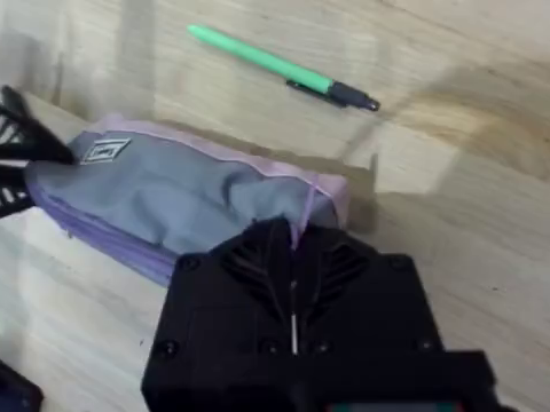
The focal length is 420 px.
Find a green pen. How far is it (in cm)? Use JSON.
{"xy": [305, 80], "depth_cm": 27.7}
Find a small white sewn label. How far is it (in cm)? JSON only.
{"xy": [107, 148], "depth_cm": 27.3}
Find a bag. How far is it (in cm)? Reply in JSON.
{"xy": [163, 192], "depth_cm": 23.9}
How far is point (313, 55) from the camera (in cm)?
27.9
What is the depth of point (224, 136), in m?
0.311
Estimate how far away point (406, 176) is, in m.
0.273
